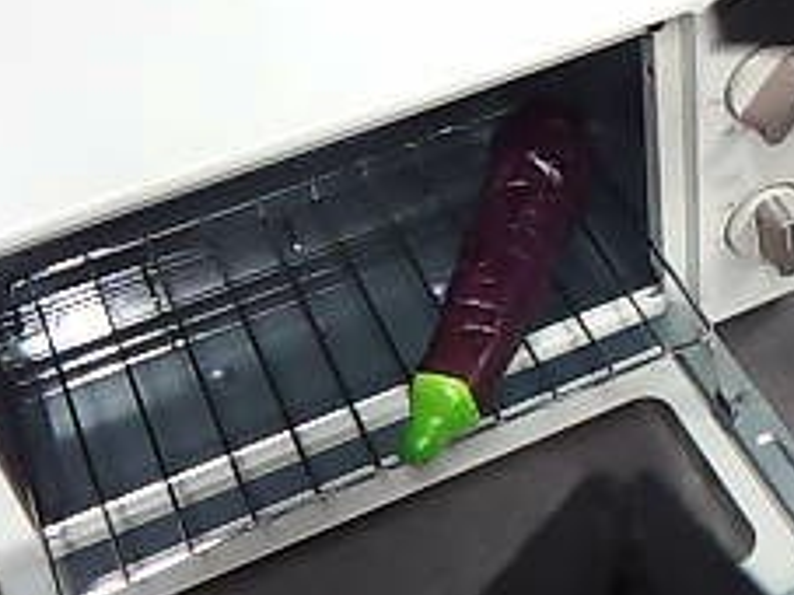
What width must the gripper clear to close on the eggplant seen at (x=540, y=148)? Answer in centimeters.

3.7

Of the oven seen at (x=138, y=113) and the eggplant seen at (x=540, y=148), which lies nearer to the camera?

oven

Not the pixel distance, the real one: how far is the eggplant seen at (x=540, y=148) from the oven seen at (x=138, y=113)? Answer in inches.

6.2

